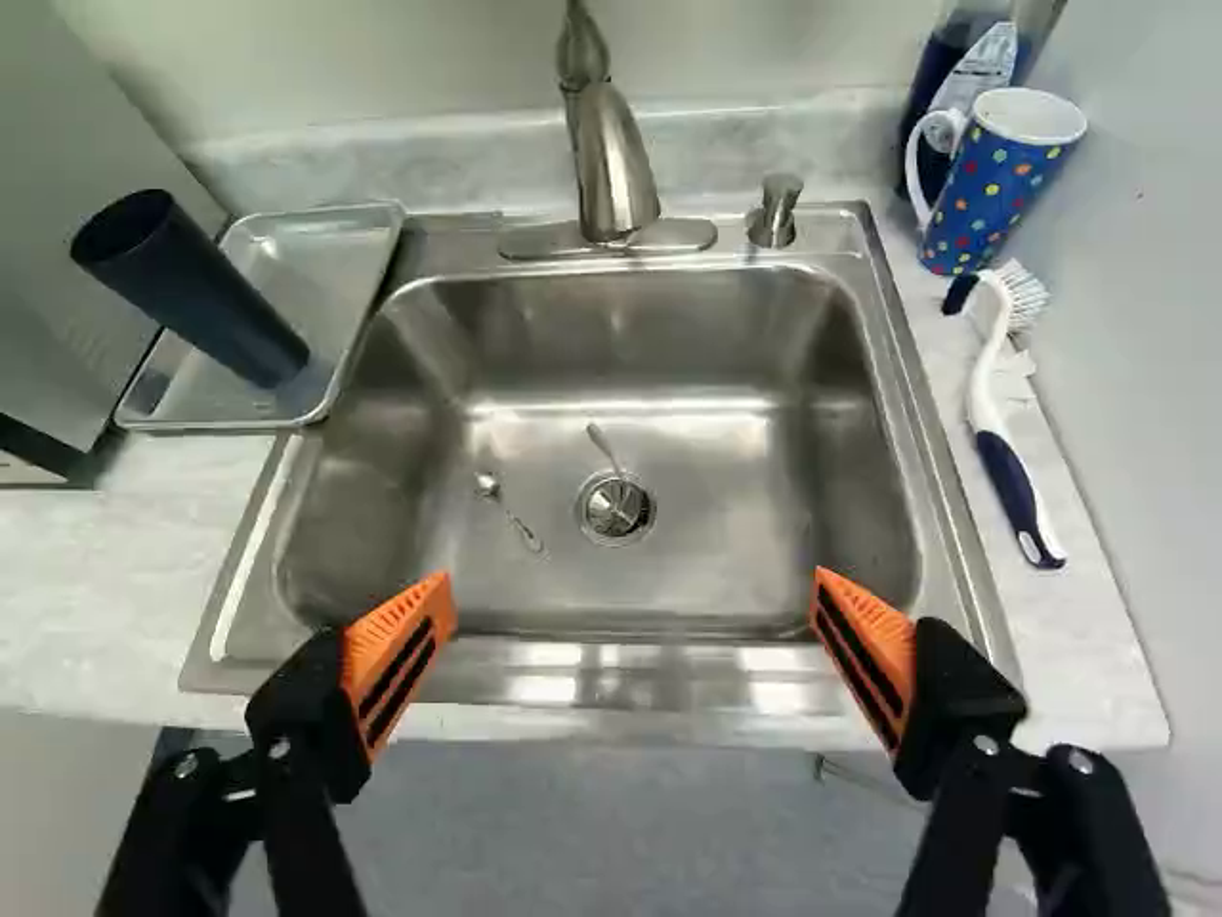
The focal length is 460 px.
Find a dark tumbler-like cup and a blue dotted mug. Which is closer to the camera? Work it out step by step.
Dark tumbler-like cup: pixel (142, 247), depth ≈ 32.3 cm
Blue dotted mug: pixel (1020, 134), depth ≈ 35.9 cm
Comparison: 32.3 < 35.9
Answer: dark tumbler-like cup
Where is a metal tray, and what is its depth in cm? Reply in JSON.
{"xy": [316, 262], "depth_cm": 56.4}
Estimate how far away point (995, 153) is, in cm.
36.4
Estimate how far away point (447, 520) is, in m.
0.616
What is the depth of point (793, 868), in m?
0.940
